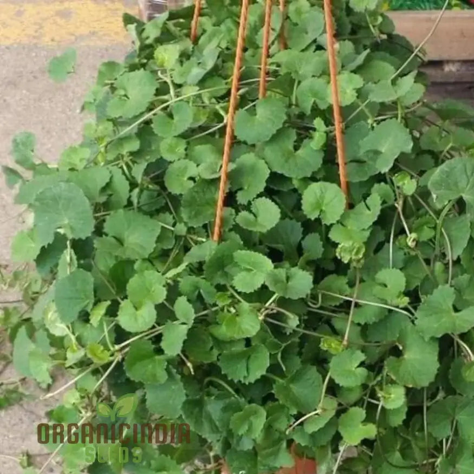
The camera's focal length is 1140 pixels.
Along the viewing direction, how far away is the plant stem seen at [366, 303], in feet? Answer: roughly 4.7 ft
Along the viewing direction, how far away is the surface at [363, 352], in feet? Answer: roughly 4.7 ft
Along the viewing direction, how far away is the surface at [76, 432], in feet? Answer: roughly 4.7 ft
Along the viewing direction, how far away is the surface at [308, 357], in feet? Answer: roughly 4.8 ft
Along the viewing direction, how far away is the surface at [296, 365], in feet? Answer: roughly 4.7 ft
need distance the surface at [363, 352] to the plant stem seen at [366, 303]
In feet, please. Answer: roughly 0.2 ft
